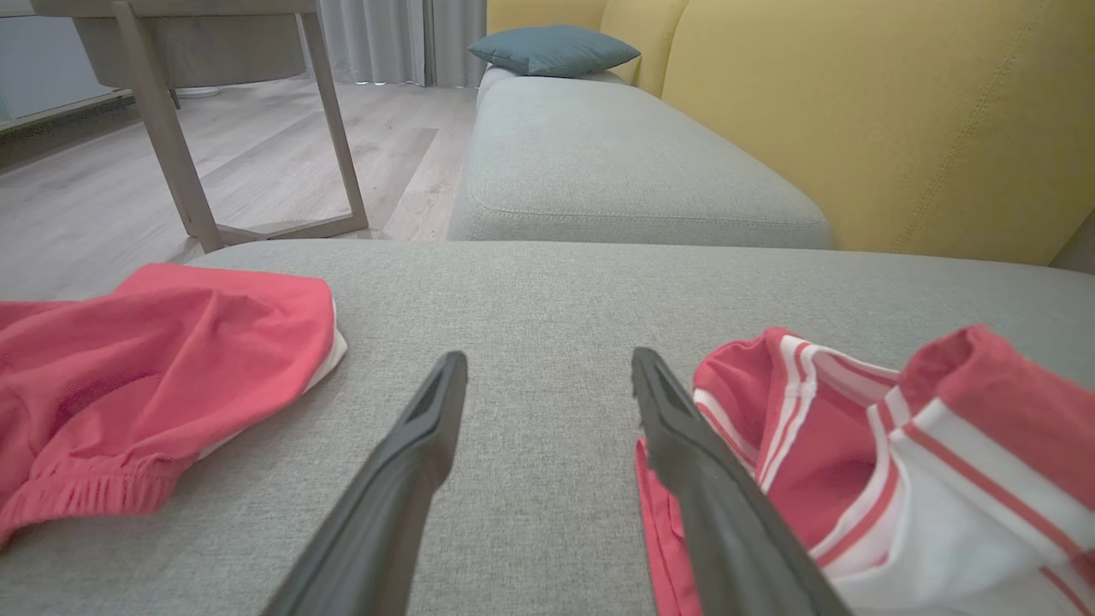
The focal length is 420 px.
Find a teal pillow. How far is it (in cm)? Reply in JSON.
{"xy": [553, 50], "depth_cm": 142.7}
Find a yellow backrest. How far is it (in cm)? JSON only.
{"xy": [910, 103], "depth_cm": 52.8}
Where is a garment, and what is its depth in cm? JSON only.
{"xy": [918, 464], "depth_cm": 11.0}
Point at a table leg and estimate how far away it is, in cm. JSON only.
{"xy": [150, 79], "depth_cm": 62.3}
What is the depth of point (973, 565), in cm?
10.4
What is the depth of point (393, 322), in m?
0.272
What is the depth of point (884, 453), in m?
0.121
